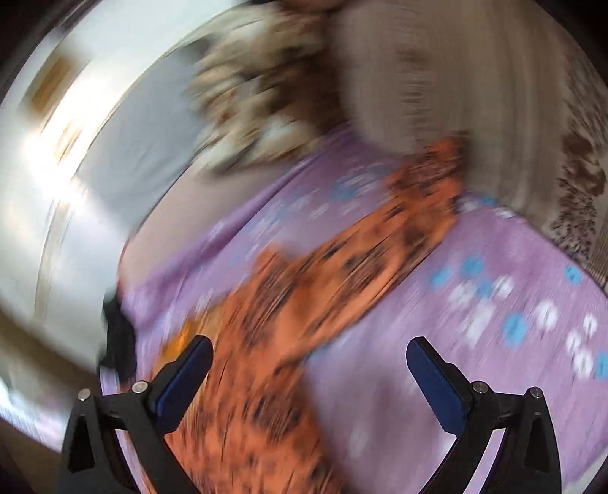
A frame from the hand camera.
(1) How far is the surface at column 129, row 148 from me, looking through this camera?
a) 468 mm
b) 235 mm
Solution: a
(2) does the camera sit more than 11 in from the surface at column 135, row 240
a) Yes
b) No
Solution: a
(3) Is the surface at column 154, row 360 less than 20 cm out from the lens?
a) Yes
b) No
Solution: b
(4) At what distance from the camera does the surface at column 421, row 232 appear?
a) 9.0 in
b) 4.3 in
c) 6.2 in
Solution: a
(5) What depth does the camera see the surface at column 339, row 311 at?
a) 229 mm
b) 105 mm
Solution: a
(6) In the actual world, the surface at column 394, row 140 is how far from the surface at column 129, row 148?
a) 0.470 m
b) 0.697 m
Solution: b
